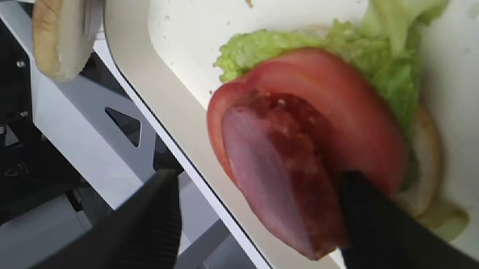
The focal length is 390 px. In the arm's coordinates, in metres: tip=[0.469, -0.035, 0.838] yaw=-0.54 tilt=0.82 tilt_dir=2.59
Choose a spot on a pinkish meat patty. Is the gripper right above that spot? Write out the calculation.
Pinkish meat patty: pixel (283, 169)
Going straight down, the gripper lands at: (271, 194)
Error right in the picture ~ 0.007 m
Error up in the picture ~ 0.014 m
Picture right, in the arm's axes = (cos(yaw), sin(yaw)) = (cos(-0.54), sin(-0.54)) = (0.858, -0.514)
Picture up, in the arm's axes = (-sin(yaw), cos(yaw)) = (0.514, 0.858)
Move = error right * picture right + error up * picture up = 0.007 * (0.858, -0.514) + 0.014 * (0.514, 0.858) = (0.013, 0.008) m
Target = tip + move = (0.469, -0.035) + (0.013, 0.008) = (0.482, -0.027) m
Distance to move = sqrt(0.013**2 + 0.008**2) = 0.015 m
Lined up (within 0.02 m)? 0.015 < 0.02, so yes
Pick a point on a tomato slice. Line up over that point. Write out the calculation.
Tomato slice: pixel (355, 112)
Going straight down, the gripper lands at: (271, 194)
Error right in the picture ~ 0.015 m
Error up in the picture ~ 0.026 m
Picture right, in the arm's axes = (cos(yaw), sin(yaw)) = (cos(-0.54), sin(-0.54)) = (0.858, -0.514)
Picture up, in the arm's axes = (-sin(yaw), cos(yaw)) = (0.514, 0.858)
Move = error right * picture right + error up * picture up = 0.015 * (0.858, -0.514) + 0.026 * (0.514, 0.858) = (0.026, 0.015) m
Target = tip + move = (0.469, -0.035) + (0.026, 0.015) = (0.495, -0.020) m
Distance to move = sqrt(0.026**2 + 0.015**2) = 0.030 m
Already lined up (within 0.02 m)? 0.030 >= 0.02, so no
